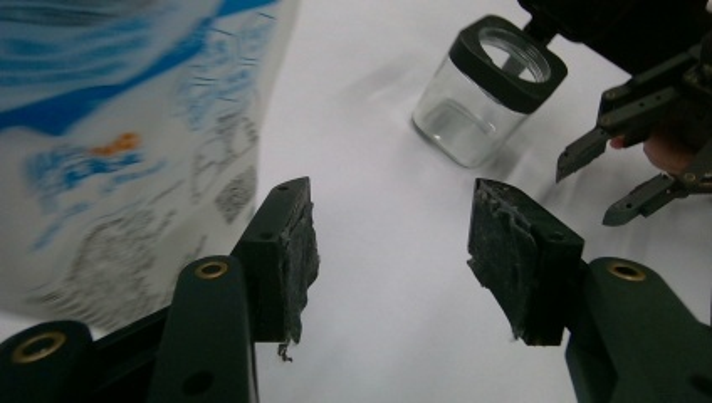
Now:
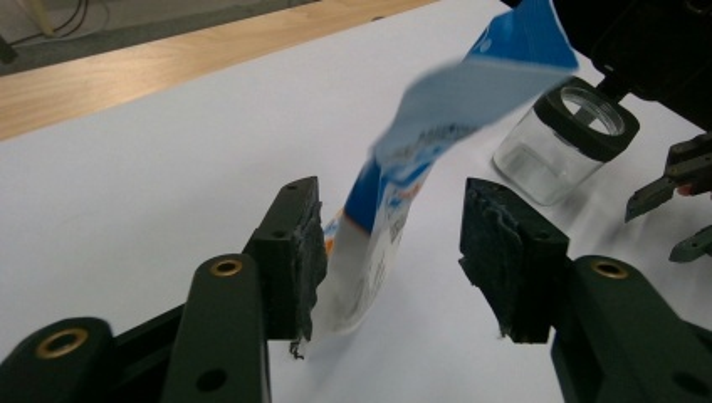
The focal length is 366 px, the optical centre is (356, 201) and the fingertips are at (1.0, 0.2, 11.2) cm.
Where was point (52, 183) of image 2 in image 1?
out of view
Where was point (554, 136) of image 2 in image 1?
[478, 89]
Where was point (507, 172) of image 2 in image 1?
[429, 131]
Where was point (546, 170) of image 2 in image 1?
[475, 128]
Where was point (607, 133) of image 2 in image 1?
[533, 81]
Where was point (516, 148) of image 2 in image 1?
[440, 105]
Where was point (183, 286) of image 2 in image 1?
out of view
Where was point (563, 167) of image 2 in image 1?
[492, 123]
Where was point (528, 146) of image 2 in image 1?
[455, 102]
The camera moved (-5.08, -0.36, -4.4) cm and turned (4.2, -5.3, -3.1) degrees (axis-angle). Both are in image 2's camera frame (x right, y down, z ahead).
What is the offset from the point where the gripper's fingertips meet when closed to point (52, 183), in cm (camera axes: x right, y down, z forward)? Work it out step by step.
Same point in image 1: out of view, so can't triangulate
Depth ≈ 22.4 cm
Right of the camera ≈ -18.8 cm
Down from the camera ≈ -1.1 cm
Offset = (right, down, depth) - fingertips = (-18.8, -1.1, 22.4) - (1.0, 0.2, 11.2) = (-19.8, -1.3, 11.2) cm
Between the fingers? no
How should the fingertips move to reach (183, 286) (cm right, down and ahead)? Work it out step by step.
Same point in image 1: out of view, so can't triangulate
Depth ≈ 20.9 cm
Right of the camera = (x - centre x) · depth / focal length = (183 - 356) · 20.9 / 366 = -9.9 cm
Down from the camera = (y - centre y) · depth / focal length = (286 - 201) · 20.9 / 366 = 4.9 cm
Offset = (right, down, depth) - fingertips = (-9.9, 4.9, 20.9) - (1.0, 0.2, 11.2) = (-10.9, 4.7, 9.7) cm
Between the fingers? no
